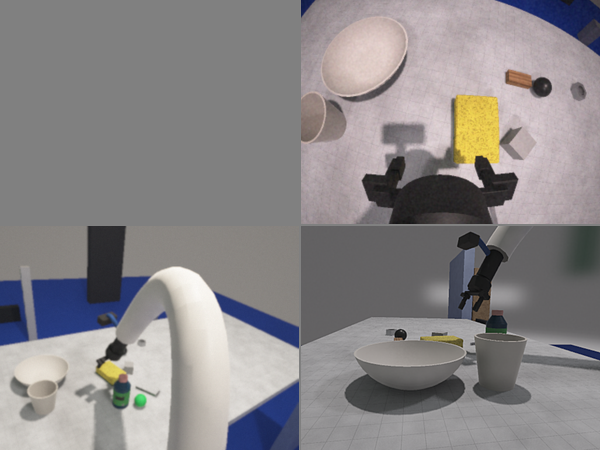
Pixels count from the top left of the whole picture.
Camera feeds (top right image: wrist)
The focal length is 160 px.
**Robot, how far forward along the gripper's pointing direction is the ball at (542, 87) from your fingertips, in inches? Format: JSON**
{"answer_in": 5.0}

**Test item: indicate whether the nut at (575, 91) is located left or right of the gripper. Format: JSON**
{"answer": "right"}

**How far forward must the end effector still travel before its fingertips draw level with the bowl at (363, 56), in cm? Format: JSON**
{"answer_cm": 18.4}

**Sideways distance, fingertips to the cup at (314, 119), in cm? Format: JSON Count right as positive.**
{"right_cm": -22.9}

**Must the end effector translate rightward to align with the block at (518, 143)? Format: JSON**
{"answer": true}

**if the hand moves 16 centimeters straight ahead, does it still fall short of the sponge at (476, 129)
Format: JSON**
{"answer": false}

